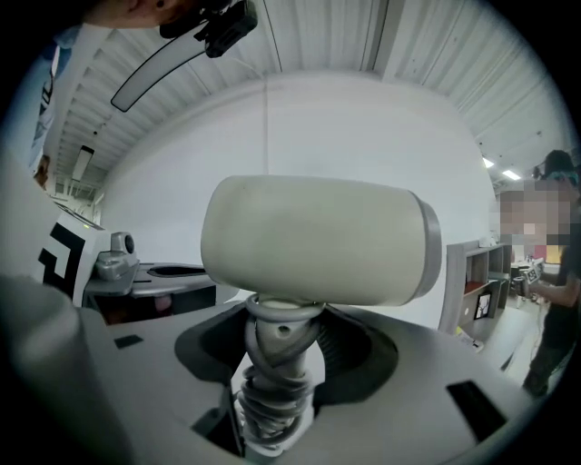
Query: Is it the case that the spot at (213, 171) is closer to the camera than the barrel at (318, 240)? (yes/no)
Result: No.
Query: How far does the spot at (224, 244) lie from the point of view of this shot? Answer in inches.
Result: Roughly 2.5 in.
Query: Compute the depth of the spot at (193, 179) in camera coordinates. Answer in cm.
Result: Roughly 74.2 cm.
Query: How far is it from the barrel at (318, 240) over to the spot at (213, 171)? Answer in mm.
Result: Roughly 897 mm.
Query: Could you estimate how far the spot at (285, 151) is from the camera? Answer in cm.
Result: Roughly 67.0 cm.
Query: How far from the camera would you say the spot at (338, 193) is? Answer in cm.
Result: Roughly 6.1 cm.
